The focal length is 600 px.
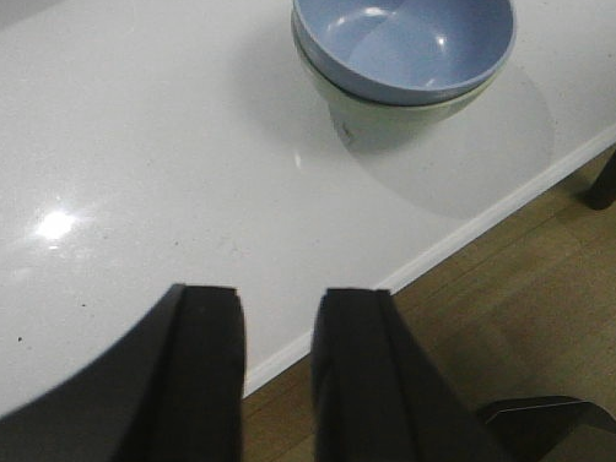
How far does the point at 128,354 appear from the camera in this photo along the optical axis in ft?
0.290

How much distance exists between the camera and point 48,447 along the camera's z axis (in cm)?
6.7

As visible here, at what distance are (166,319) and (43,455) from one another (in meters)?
0.036

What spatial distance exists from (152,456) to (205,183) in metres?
0.313

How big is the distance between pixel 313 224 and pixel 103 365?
0.288 metres

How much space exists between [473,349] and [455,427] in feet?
3.635

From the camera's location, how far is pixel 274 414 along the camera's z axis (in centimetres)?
109.0

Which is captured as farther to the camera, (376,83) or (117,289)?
(117,289)

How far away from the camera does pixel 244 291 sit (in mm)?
353

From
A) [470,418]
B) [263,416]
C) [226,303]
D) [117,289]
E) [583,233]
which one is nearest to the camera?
[470,418]

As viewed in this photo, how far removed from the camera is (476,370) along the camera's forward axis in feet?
3.677

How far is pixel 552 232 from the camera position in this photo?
1.230 m

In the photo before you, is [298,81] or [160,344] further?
[298,81]

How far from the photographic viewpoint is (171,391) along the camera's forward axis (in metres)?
0.087

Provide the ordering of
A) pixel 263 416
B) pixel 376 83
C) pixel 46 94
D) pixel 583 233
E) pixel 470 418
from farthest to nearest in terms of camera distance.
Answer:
pixel 583 233, pixel 263 416, pixel 46 94, pixel 376 83, pixel 470 418

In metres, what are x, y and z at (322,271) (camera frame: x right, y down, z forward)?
(0.008, 0.024, 0.358)

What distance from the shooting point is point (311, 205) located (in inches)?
14.77

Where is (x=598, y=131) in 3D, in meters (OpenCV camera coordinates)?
(0.189, -0.065, 0.401)

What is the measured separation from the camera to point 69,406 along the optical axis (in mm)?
76

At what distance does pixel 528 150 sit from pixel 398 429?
0.349m

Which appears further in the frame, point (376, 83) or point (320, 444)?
point (376, 83)

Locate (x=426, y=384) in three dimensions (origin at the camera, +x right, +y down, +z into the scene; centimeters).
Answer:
(1.7, 2.2, 8.9)

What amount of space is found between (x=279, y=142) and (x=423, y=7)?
0.446ft
